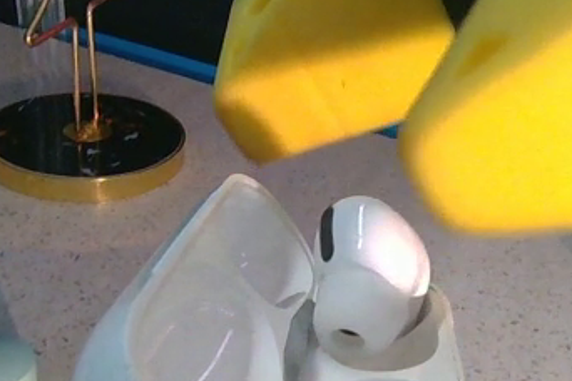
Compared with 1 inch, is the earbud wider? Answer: nope
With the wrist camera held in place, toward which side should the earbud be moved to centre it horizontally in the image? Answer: left
